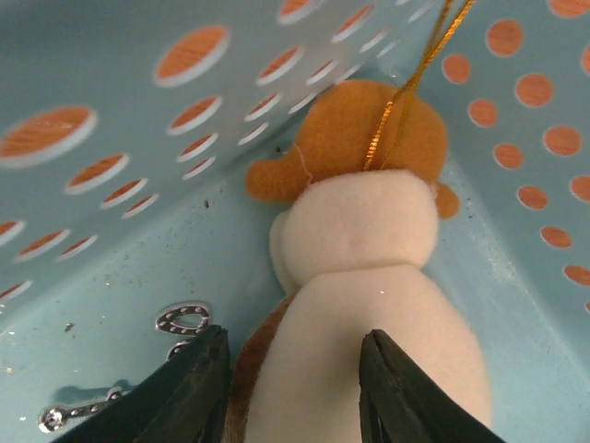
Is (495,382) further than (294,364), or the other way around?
(495,382)

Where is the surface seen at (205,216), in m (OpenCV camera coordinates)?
(-0.025, -0.001, 0.100)

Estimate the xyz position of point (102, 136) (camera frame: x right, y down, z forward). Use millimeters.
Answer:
(-20, -9, 38)

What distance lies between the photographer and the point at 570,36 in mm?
75

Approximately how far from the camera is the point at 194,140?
6.0 centimetres

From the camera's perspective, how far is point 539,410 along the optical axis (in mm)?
128

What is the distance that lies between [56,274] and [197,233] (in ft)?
0.11

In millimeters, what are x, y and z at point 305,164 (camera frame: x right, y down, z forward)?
(3, -15, 97)

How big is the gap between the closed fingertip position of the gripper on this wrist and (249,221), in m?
0.04

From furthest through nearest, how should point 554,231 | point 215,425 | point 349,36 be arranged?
point 554,231
point 215,425
point 349,36

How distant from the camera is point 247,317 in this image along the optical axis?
102 mm

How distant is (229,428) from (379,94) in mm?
96

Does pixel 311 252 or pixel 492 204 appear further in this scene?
pixel 492 204

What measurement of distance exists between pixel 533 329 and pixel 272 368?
4.02 inches

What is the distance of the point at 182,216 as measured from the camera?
0.10 m

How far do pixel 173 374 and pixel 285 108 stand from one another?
59mm

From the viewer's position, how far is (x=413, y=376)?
0.07 meters

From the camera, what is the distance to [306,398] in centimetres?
8.1

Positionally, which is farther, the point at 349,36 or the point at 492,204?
the point at 492,204

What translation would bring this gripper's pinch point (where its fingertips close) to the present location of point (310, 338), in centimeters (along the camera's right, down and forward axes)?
(0.2, -0.5, -1.3)

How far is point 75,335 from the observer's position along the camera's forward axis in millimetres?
90

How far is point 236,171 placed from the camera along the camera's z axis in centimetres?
10.2

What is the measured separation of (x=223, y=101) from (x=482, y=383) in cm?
9.0

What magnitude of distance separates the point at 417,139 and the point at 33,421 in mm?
121

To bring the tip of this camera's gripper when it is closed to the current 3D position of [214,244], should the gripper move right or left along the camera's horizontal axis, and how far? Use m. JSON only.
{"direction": "left", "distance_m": 0.024}

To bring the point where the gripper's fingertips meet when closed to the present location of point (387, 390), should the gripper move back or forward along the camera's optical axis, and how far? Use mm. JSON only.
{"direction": "back", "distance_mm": 26}

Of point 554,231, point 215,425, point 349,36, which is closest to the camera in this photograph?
point 349,36
